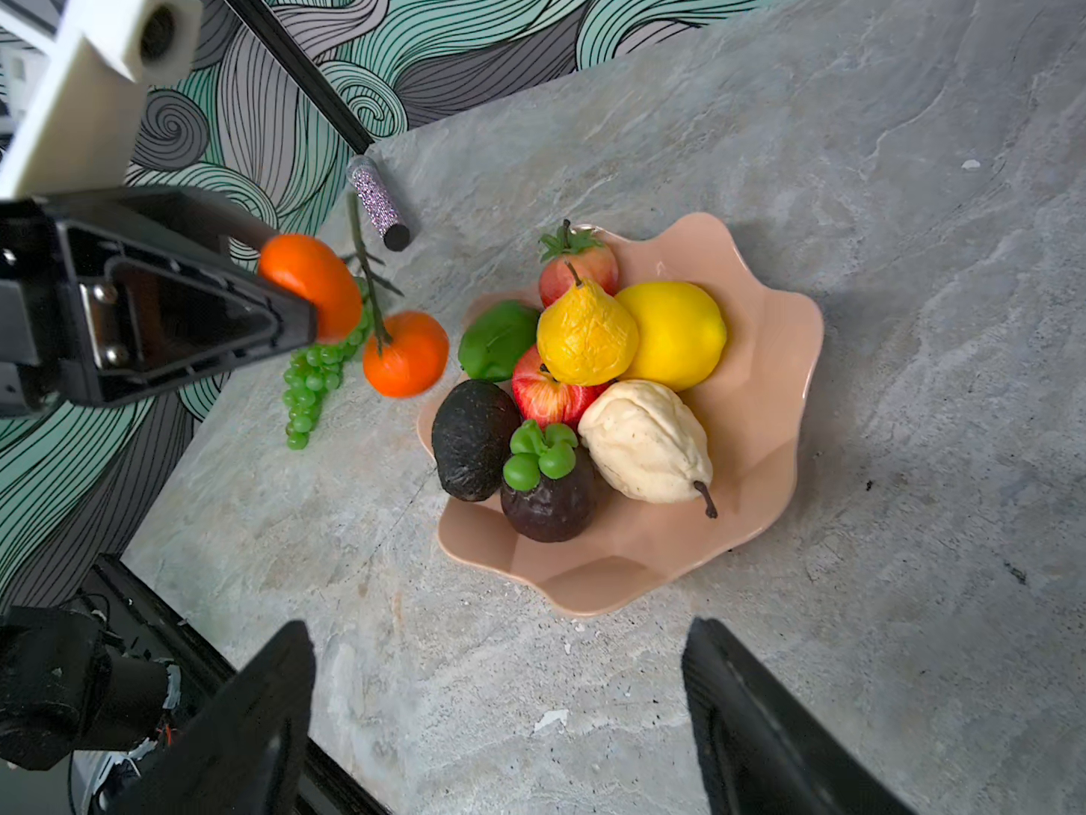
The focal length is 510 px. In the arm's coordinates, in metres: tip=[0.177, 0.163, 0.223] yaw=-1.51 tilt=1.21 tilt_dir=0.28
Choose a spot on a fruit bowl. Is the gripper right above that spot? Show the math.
Fruit bowl: pixel (612, 585)
Where the gripper would land: (723, 737)
Offset right in the image ≈ -0.026 m
Offset up in the image ≈ 0.056 m
Image right, in the arm's axes = (cos(yaw), sin(yaw)) = (cos(-1.51), sin(-1.51)) = (0.061, -0.998)
Image up, in the arm's axes = (-sin(yaw), cos(yaw)) = (0.998, 0.061)
Move = offset right × image right + offset up × image up = -0.026 × (0.061, -0.998) + 0.056 × (0.998, 0.061) = (0.054, 0.029) m
Goal = tip + move = (0.177, 0.163) + (0.054, 0.029) = (0.231, 0.192) m
Length of the move = √(0.054² + 0.029²) = 0.061 m
Lined up (within 0.02 m)? 0.061 ≥ 0.02, so no
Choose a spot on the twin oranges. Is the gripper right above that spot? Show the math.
Twin oranges: pixel (406, 353)
Where the gripper would land: (723, 737)
Offset right in the image ≈ -0.068 m
Offset up in the image ≈ 0.127 m
Image right, in the arm's axes = (cos(yaw), sin(yaw)) = (cos(-1.51), sin(-1.51)) = (0.061, -0.998)
Image up, in the arm's axes = (-sin(yaw), cos(yaw)) = (0.998, 0.061)
Move = offset right × image right + offset up × image up = -0.068 × (0.061, -0.998) + 0.127 × (0.998, 0.061) = (0.123, 0.076) m
Goal = tip + move = (0.177, 0.163) + (0.123, 0.076) = (0.300, 0.239) m
Length of the move = √(0.123² + 0.076²) = 0.145 m
Lined up (within 0.02 m)? 0.145 ≥ 0.02, so no
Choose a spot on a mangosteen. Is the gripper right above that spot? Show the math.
Mangosteen: pixel (548, 499)
Where the gripper would land: (723, 737)
Offset right in the image ≈ -0.051 m
Offset up in the image ≈ 0.099 m
Image right, in the arm's axes = (cos(yaw), sin(yaw)) = (cos(-1.51), sin(-1.51)) = (0.061, -0.998)
Image up, in the arm's axes = (-sin(yaw), cos(yaw)) = (0.998, 0.061)
Move = offset right × image right + offset up × image up = -0.051 × (0.061, -0.998) + 0.099 × (0.998, 0.061) = (0.096, 0.057) m
Goal = tip + move = (0.177, 0.163) + (0.096, 0.057) = (0.273, 0.220) m
Length of the move = √(0.096² + 0.057²) = 0.112 m
Lined up (within 0.02 m)? 0.112 ≥ 0.02, so no
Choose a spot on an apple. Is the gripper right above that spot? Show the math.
Apple: pixel (548, 394)
Where the gripper would land: (723, 737)
Offset right in the image ≈ -0.044 m
Offset up in the image ≈ 0.162 m
Image right, in the arm's axes = (cos(yaw), sin(yaw)) = (cos(-1.51), sin(-1.51)) = (0.061, -0.998)
Image up, in the arm's axes = (-sin(yaw), cos(yaw)) = (0.998, 0.061)
Move = offset right × image right + offset up × image up = -0.044 × (0.061, -0.998) + 0.162 × (0.998, 0.061) = (0.159, 0.054) m
Goal = tip + move = (0.177, 0.163) + (0.159, 0.054) = (0.336, 0.217) m
Length of the move = √(0.159² + 0.054²) = 0.168 m
Lined up (within 0.02 m)? 0.168 ≥ 0.02, so no
